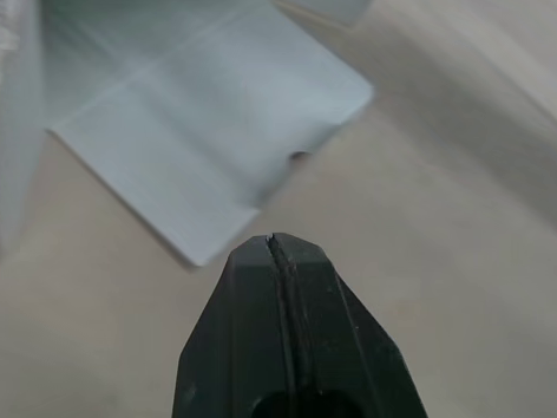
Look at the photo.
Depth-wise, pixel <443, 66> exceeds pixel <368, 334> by 24.6 cm.
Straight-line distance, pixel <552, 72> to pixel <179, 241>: 31.8 cm.
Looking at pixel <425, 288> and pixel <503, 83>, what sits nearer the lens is pixel <425, 288>.
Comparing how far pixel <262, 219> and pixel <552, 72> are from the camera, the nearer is pixel <262, 219>.
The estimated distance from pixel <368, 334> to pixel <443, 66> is 28.6 cm.
